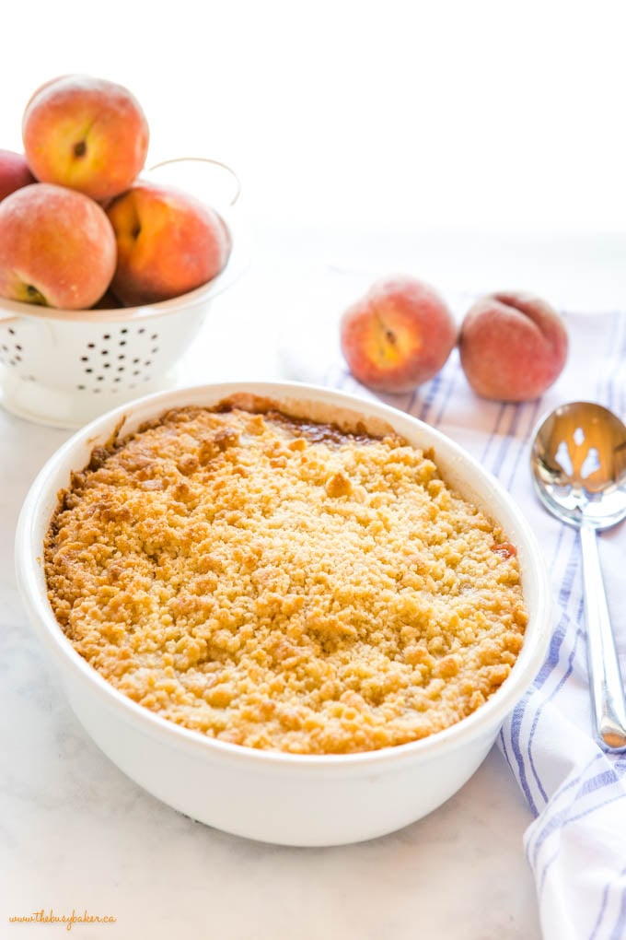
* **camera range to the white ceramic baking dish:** 605 millimeters
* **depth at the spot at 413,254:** 1162 millimeters
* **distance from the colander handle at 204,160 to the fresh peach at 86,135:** 116 millimeters
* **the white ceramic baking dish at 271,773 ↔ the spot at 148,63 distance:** 734 millimeters
